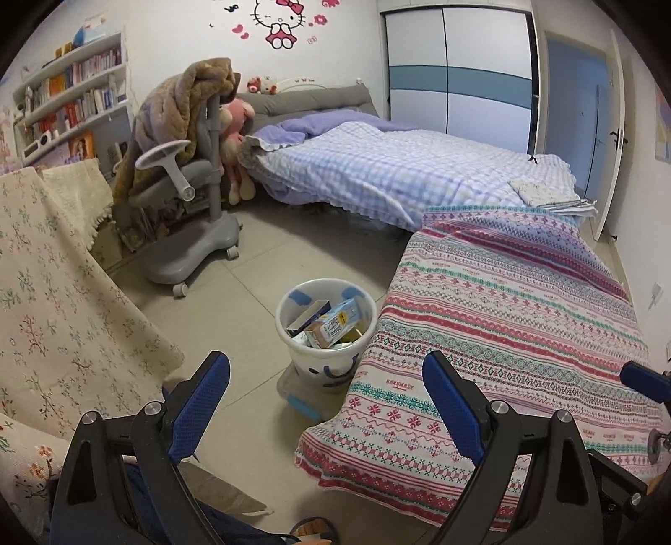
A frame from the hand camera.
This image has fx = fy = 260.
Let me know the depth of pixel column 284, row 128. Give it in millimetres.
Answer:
It's roughly 1398 millimetres from the lens.
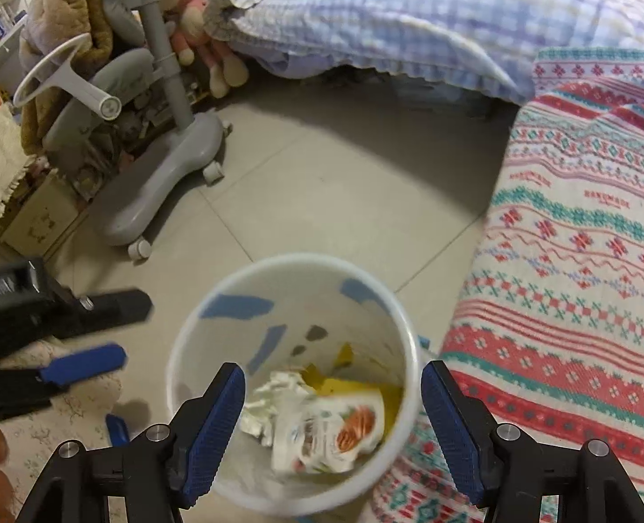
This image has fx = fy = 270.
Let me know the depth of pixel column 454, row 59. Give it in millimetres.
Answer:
It's roughly 336 millimetres from the lens.
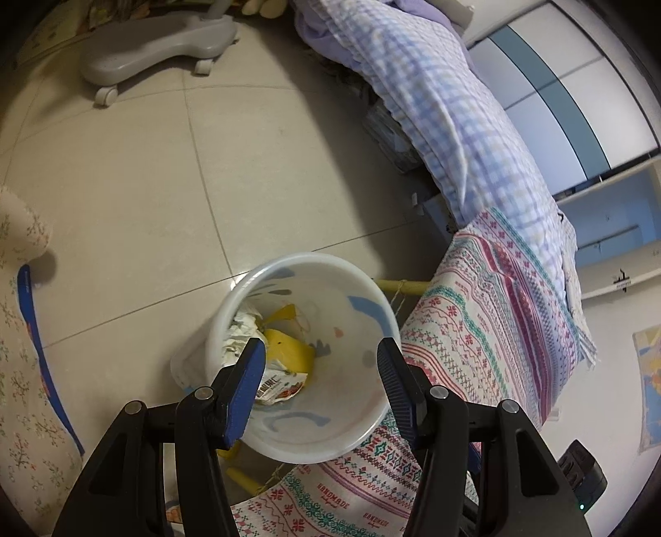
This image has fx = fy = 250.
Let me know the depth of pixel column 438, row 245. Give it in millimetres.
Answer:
It's roughly 861 millimetres from the lens.
